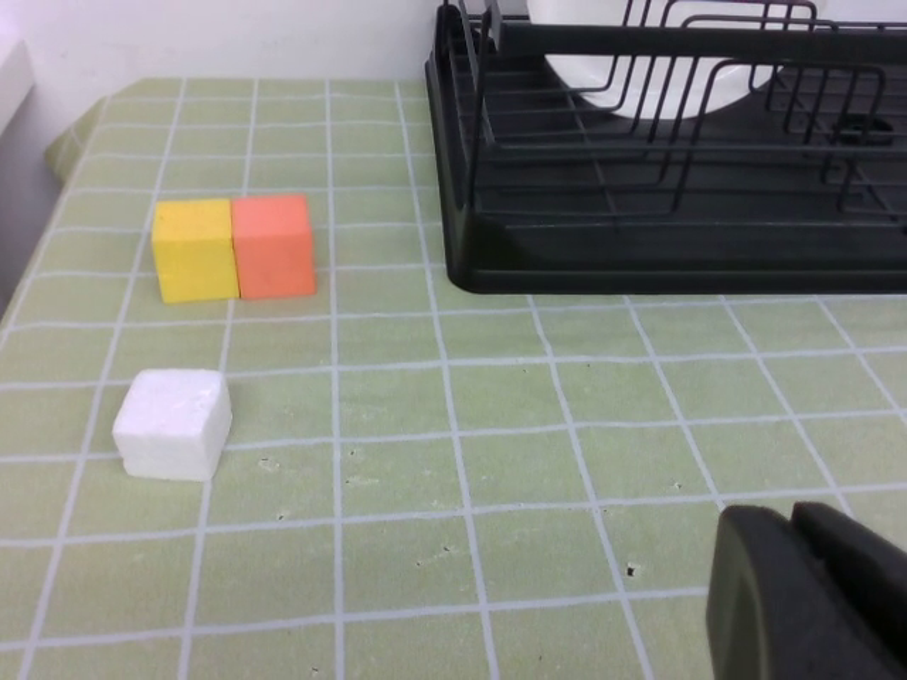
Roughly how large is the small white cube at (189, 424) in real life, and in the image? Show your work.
Real size ~ 4.3 cm
Edges: (115, 420), (230, 427)
Apparent size = sqrt((230 - 115)**2 + (427 - 420)**2) = 115 px
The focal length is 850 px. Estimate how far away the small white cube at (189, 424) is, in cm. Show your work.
Depth = focal length * real size / apparent size = 850 * 4.3 / 115 = 31.8 cm
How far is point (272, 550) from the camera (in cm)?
30.9
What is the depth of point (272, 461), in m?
0.342
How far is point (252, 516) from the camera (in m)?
0.320
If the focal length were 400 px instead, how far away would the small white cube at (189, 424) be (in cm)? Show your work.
Depth = focal length * real size / apparent size = 400 * 4.3 / 115 = 15.0 cm
